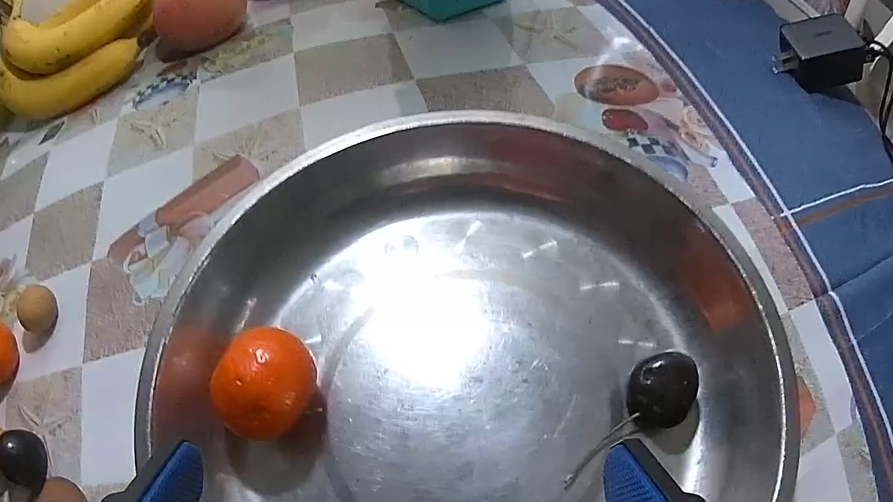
[request] If I tell a helper to swap the tangerine @ (263, 382) with the dark stemmed fruit @ (663, 392), in which direction would they carry the tangerine @ (263, 382) across the image, right or left?
(a) left
(b) right
[reply] b
[request] Suppose the dark stemmed fruit @ (663, 392) was accidentally set down in the tangerine @ (263, 382)'s spot. To return it, should it go left or right in this view?
(a) right
(b) left
[reply] a
